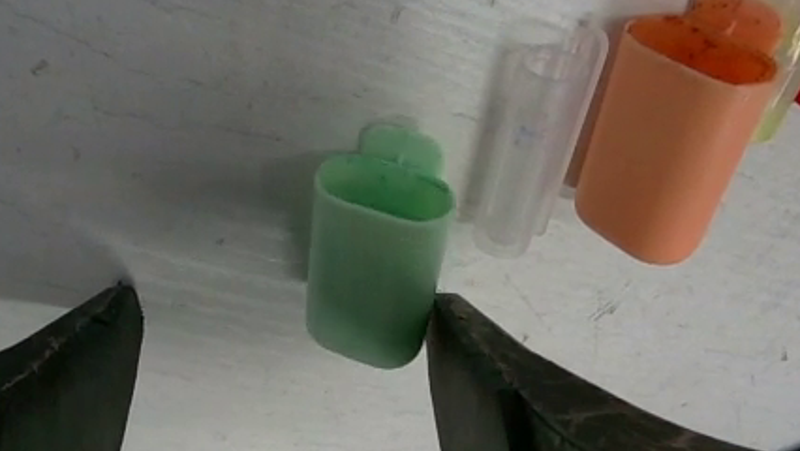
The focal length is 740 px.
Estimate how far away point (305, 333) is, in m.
0.165
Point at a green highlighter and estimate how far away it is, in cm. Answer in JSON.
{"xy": [382, 198], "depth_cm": 12.8}
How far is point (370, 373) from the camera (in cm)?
17.9
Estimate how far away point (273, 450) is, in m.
0.198
